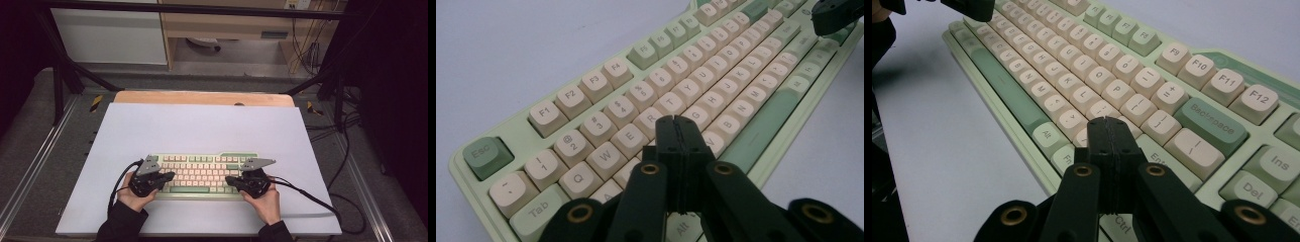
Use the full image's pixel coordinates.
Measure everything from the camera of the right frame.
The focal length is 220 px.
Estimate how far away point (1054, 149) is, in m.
0.14
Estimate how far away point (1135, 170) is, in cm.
7.1
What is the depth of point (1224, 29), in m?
0.20
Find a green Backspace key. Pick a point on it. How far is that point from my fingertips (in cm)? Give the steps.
Where the fingertips would meet: pixel (1102, 137), depth ≈ 11.2 cm
Green Backspace key: pixel (1211, 120), depth ≈ 12.2 cm
Ahead = object depth - fingertip depth = 12.2 - 11.2 = 1.0 cm
Right of the fingertips ≈ 6.2 cm
Down from the fingertips ≈ -0.9 cm
Straight-line distance = sqrt(ahead^2 + right^2 + down^2) = sqrt(1.0^2 + 6.2^2 + (-0.9)^2) = 6.3 cm
